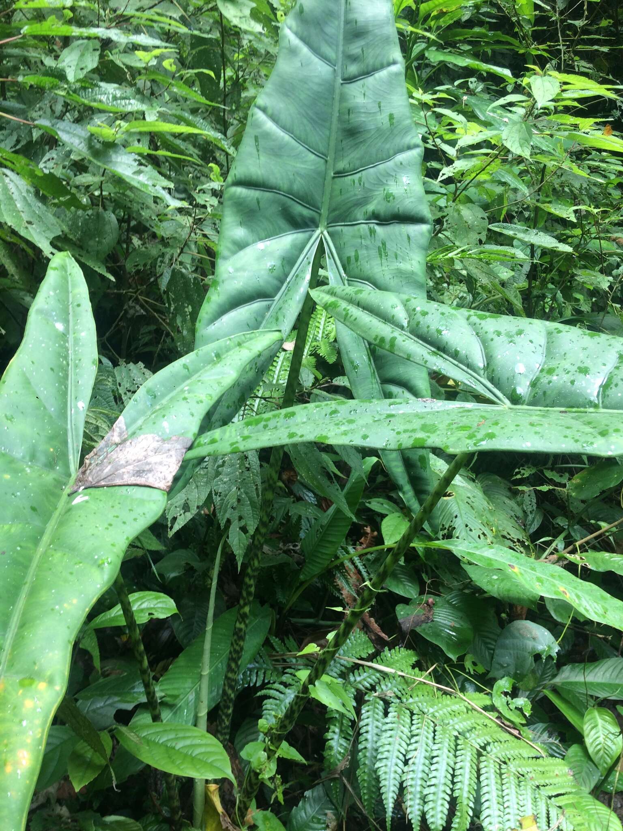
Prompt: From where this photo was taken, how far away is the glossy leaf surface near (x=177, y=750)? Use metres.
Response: approximately 0.798m

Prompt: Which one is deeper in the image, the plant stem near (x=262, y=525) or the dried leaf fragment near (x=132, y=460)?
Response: the plant stem

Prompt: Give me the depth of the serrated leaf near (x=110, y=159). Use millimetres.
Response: approximately 1045mm

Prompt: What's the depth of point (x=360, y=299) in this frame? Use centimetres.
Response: approximately 72.4cm

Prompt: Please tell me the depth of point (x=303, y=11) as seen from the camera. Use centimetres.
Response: approximately 89.9cm

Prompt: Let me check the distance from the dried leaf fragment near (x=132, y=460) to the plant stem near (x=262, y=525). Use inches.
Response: approximately 11.5in

